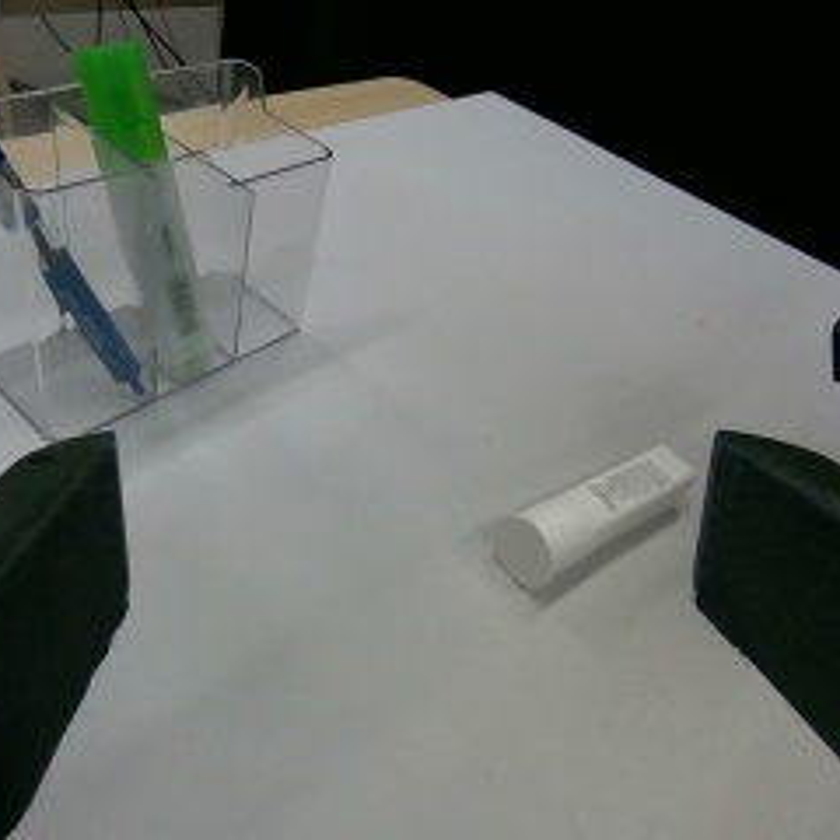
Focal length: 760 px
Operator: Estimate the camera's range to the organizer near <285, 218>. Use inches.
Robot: approximately 11.5 inches
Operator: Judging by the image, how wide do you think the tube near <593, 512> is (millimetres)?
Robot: approximately 22 millimetres
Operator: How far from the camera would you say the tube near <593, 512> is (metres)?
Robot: approximately 0.266 metres
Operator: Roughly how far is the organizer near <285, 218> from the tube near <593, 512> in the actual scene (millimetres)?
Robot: approximately 157 millimetres
